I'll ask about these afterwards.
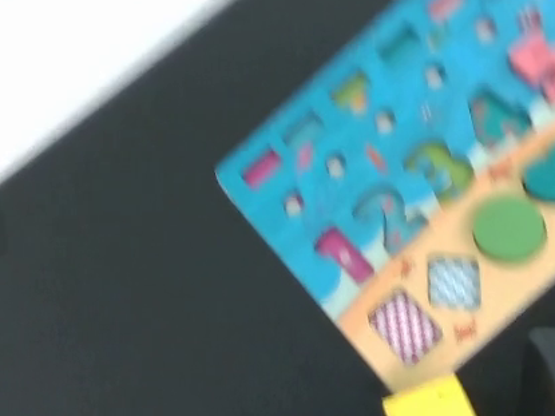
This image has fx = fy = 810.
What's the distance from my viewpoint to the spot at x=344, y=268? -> ~455 millimeters
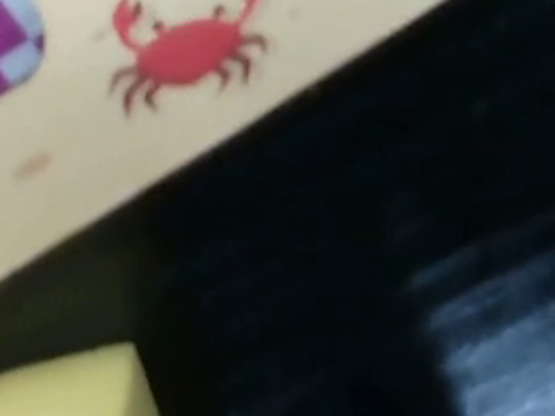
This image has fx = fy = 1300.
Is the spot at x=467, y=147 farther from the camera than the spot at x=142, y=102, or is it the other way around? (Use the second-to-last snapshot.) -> the spot at x=142, y=102
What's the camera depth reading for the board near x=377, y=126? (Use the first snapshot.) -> ~493 millimeters
